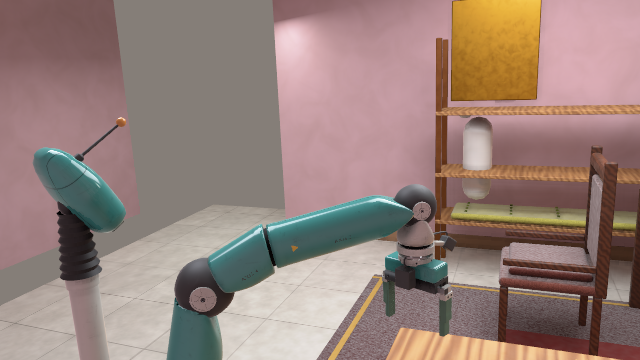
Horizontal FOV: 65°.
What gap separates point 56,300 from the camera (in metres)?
4.121

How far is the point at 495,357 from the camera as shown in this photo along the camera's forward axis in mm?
1634

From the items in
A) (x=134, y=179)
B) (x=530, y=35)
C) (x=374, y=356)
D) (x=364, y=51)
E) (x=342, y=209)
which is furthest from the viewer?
(x=134, y=179)

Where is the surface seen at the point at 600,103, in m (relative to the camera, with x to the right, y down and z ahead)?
(2.346, -0.640, 4.207)

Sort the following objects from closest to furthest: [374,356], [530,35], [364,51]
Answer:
1. [374,356]
2. [530,35]
3. [364,51]

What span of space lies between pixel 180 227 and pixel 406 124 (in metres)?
2.922

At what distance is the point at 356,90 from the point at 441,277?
164.61 inches

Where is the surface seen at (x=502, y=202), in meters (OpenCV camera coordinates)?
(1.695, 0.209, 4.672)

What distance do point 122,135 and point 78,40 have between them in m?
1.226

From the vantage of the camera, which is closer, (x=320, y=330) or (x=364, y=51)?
(x=320, y=330)

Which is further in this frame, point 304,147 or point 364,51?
point 304,147

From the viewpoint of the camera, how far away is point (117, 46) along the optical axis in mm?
6136

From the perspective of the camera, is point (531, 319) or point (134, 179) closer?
point (531, 319)

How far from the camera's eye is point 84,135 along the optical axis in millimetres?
5721

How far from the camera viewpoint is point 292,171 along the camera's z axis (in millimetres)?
5394

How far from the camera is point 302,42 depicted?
16.526 ft

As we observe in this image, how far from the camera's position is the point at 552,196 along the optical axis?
4503 millimetres

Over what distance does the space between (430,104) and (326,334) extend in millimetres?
2401

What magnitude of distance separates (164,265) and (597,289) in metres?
3.618

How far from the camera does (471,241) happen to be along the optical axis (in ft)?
15.902

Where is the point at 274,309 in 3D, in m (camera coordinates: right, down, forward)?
(-0.343, 0.977, 3.797)

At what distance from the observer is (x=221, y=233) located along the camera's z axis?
564.5 centimetres

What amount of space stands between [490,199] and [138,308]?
3215 millimetres
